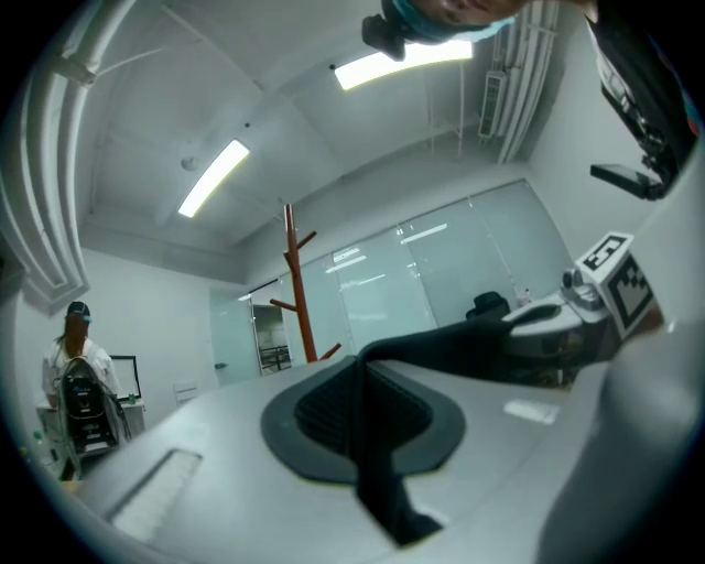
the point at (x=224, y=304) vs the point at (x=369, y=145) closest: the point at (x=369, y=145)
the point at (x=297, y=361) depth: 2.47 meters
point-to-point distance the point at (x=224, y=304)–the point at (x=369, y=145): 3.46 meters
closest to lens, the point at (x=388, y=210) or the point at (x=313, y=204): the point at (x=388, y=210)
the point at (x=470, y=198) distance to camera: 1.91 meters
